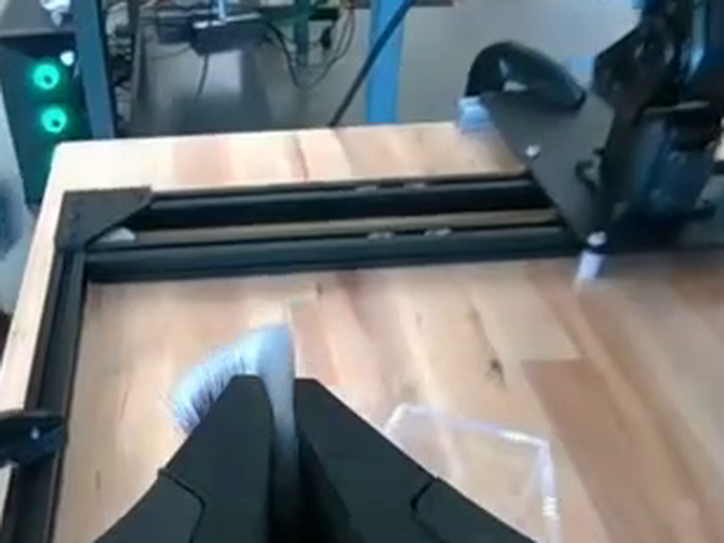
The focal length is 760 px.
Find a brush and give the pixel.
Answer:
(231, 370)

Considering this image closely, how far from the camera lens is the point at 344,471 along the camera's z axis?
3.03 inches

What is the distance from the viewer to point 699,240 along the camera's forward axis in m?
0.495

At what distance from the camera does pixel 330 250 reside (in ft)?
1.502

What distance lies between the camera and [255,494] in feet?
0.228

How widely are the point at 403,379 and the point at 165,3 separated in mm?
2179

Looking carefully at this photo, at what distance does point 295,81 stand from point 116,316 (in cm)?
199.2

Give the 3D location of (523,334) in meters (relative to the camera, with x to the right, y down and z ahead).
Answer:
(0.084, 0.035, 0.433)

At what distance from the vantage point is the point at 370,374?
0.397 metres

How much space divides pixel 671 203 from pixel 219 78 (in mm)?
1984

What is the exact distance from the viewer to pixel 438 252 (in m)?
0.476

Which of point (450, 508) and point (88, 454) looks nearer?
point (450, 508)

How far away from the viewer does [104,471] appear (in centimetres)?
32.8

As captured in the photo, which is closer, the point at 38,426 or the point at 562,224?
the point at 38,426

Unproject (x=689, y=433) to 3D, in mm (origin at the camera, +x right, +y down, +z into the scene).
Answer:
(151, 77, 390)

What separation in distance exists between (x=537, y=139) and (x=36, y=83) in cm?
137.7

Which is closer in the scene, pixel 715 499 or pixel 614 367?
pixel 715 499

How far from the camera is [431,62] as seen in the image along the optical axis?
249.3 centimetres
